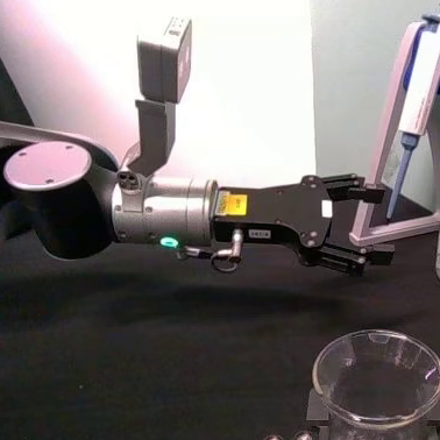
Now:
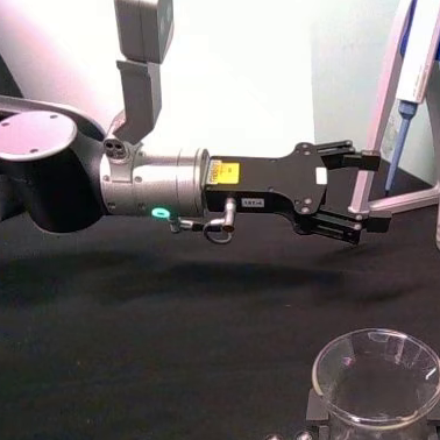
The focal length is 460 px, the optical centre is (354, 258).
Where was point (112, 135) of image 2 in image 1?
[126, 168]
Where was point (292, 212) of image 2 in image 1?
[298, 244]
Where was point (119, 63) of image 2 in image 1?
[138, 102]
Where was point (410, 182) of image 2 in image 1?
[410, 208]
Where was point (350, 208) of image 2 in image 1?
[352, 235]
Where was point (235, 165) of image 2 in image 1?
[243, 197]
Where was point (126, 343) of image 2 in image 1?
[128, 368]
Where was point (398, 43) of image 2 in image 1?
[401, 78]
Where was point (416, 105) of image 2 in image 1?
[418, 137]
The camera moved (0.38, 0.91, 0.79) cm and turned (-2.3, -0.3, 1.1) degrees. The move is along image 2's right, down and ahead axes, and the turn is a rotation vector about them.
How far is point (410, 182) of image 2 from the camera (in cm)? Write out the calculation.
Match in image 1: (410, 208)
Lens distortion: small
Corrected for the turn = (410, 208) rotated by (2.3, 0.3, -1.1) degrees = (412, 188)
Disparity in y = 188 − 182 = 6 px, too small to triangulate
Depth ≈ 73.2 cm
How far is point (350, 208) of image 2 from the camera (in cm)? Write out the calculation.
Match in image 1: (352, 235)
Lens distortion: small
Corrected for the turn = (352, 235) rotated by (2.3, 0.3, -1.1) degrees = (354, 216)
Disparity in y = 216 − 208 = 8 px, too small to triangulate
Depth ≈ 62.7 cm
